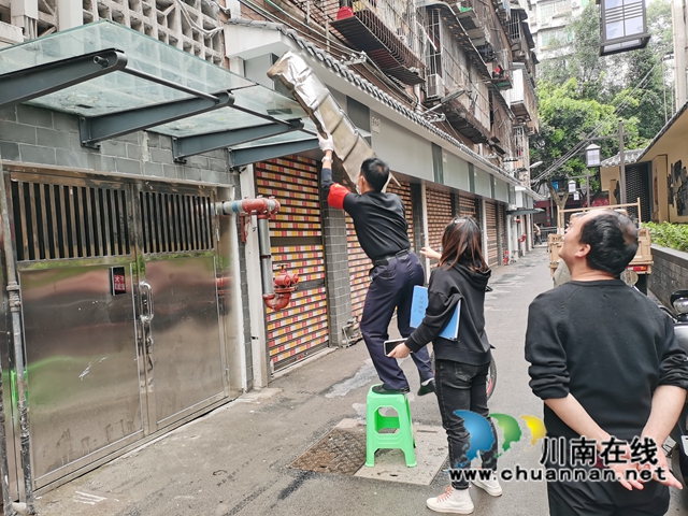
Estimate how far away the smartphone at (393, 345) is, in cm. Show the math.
Opposite edges: (385, 354), (405, 338)
True size parallel to the image plane ≈ 14.2 cm
Apparent size = √((405 − 385)² + (354 − 338)²) = 26 px
Focal length ≈ 540 px
Depth = focal length × true size / apparent size = 540 × 14.2 / 26 = 294.9 cm
